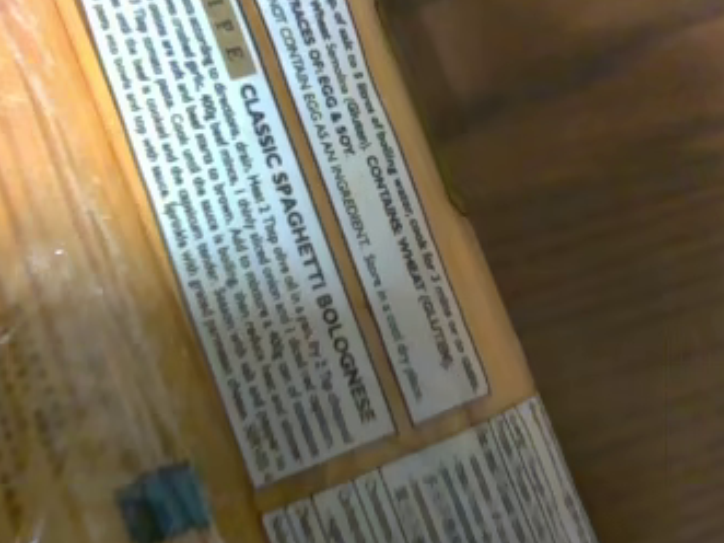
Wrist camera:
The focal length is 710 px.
please estimate depth for the spot at pixel (628, 498)
Measure in centimetres.
=> 11.7cm
please estimate depth for the spot at pixel (416, 195)
Measure in centimetres.
=> 9.4cm
Determine whether the spot at pixel (103, 95) or the spot at pixel (541, 233) is closer to the camera.
=> the spot at pixel (103, 95)
what is distance between the spot at pixel (628, 498) and the spot at pixel (335, 211)
Measure in centimetres.
=> 7.2cm
Find the distance between the spot at pixel (335, 211) and the camera. Measure in centimetres.
=> 9.1cm
is the camera less than 20cm away from the spot at pixel (219, 353)
(yes/no)
=> yes
